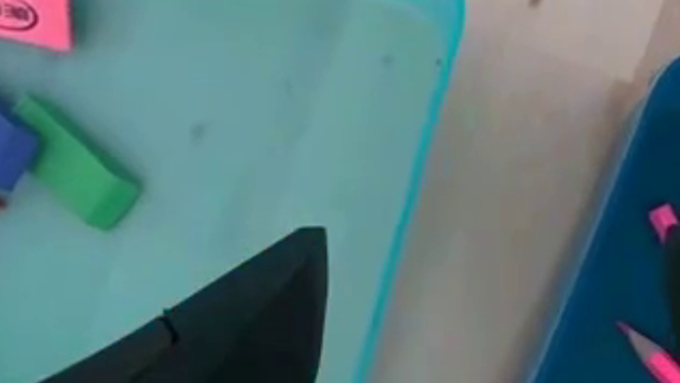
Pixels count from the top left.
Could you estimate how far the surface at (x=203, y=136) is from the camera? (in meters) The depth is 0.239 meters.
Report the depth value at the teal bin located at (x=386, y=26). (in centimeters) 22.1 centimeters, roughly.
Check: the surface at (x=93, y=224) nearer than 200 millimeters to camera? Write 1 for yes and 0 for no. 0
